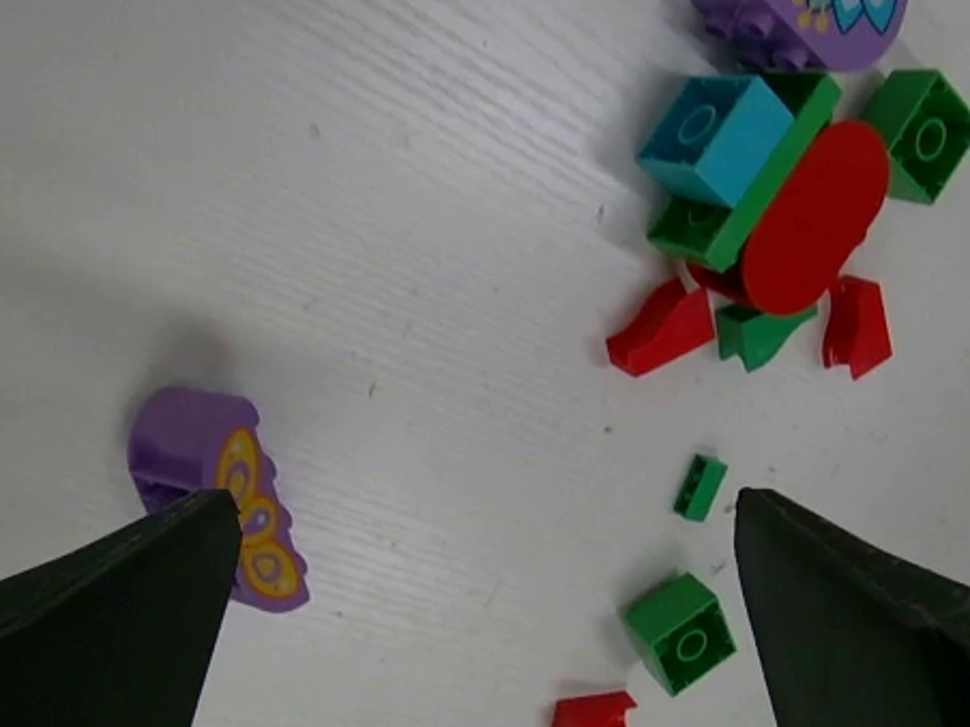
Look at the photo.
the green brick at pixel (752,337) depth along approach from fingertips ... 0.116 m
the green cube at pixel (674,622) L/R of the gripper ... Right
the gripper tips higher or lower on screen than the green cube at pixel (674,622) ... Higher
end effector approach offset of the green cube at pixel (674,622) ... 0.051 m
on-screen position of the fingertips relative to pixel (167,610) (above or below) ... Above
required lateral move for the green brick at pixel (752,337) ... Right
